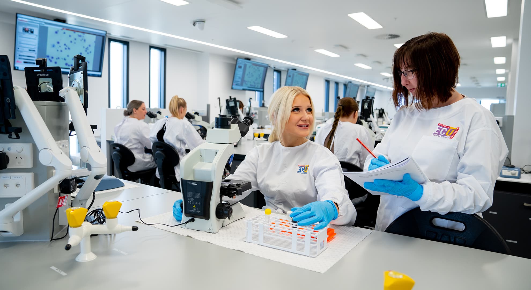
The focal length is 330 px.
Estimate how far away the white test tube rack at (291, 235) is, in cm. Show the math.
Edge pixels: (246, 225), (327, 244)
Actual span ≈ 27.7 cm
Span in pixels = sqrt((327 - 246)^2 + (244 - 225)^2) = 83 px
Distance from the camera = focal length * actual span / span in pixels = 330 * 27.7 / 83 = 110.1 cm
